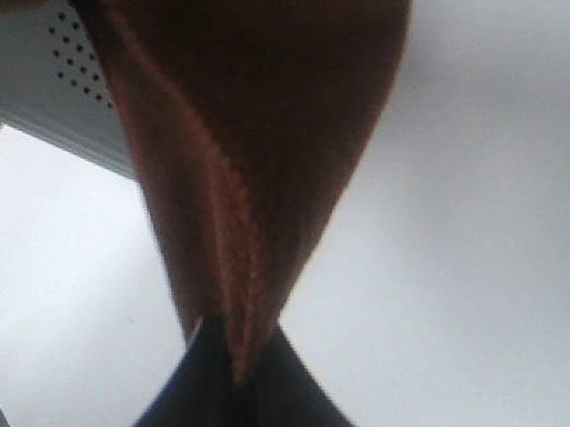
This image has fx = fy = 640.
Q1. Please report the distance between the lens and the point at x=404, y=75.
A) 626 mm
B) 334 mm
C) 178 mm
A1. B

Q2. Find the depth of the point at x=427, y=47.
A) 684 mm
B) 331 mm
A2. B

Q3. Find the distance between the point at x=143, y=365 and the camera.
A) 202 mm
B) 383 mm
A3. B

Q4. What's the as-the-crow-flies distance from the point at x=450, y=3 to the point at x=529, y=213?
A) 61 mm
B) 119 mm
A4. B

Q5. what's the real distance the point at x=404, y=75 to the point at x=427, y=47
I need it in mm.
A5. 18 mm.

